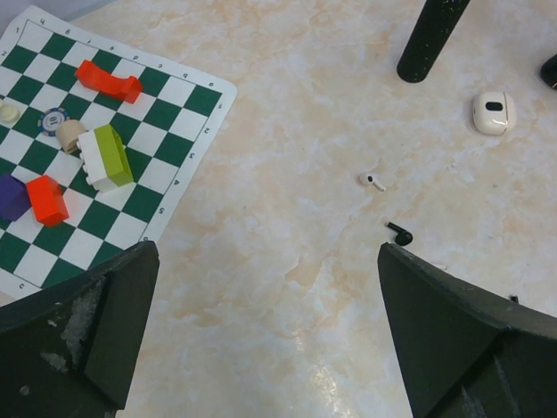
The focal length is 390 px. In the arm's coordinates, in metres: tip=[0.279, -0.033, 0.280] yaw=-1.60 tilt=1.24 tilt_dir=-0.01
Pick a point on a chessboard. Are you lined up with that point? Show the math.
Chessboard: at (23, 255)
Where the gripper would land, going straight down: (283, 316)
Gap right in the image: about -0.287 m
Gap up in the image: about 0.066 m
Image right, in the arm's axes = (cos(yaw), sin(yaw)) = (cos(-1.60), sin(-1.60)) = (-0.029, -1.000)
Image up, in the arm's axes = (-sin(yaw), cos(yaw)) = (1.000, -0.029)
Move = gap right * image right + gap up * image up = -0.287 * (-0.029, -1.000) + 0.066 * (1.000, -0.029) = (0.074, 0.285) m
Goal = tip + move = (0.279, -0.033) + (0.074, 0.285) = (0.353, 0.252) m
Distance to move = sqrt(0.074^2 + 0.285^2) = 0.294 m
Lined up (within 0.02 m)? 0.294 >= 0.02, so no
